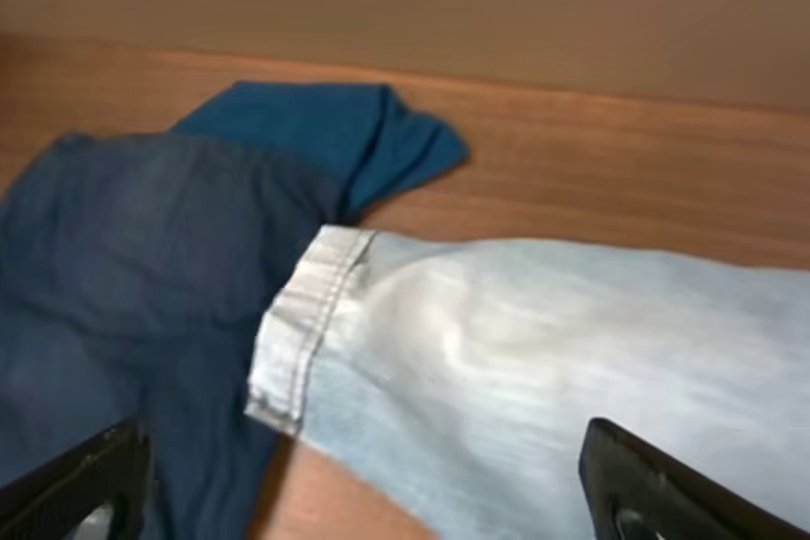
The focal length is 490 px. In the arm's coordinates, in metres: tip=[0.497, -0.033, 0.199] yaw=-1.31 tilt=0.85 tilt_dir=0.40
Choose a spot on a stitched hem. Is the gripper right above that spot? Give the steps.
Stitched hem: at (302, 330)
Where the gripper would land: (422, 461)
Gap right in the image ≈ -0.063 m
Gap up in the image ≈ 0.067 m
Image right, in the arm's axes = (cos(yaw), sin(yaw)) = (cos(-1.31), sin(-1.31)) = (0.258, -0.966)
Image up, in the arm's axes = (-sin(yaw), cos(yaw)) = (0.966, 0.258)
Move = gap right * image right + gap up * image up = -0.063 * (0.258, -0.966) + 0.067 * (0.966, 0.258) = (0.048, 0.078) m
Goal = tip + move = (0.497, -0.033) + (0.048, 0.078) = (0.545, 0.045) m
Length of the move = sqrt(0.048^2 + 0.078^2) = 0.092 m
Lined up (within 0.02 m)? 0.092 >= 0.02, so no
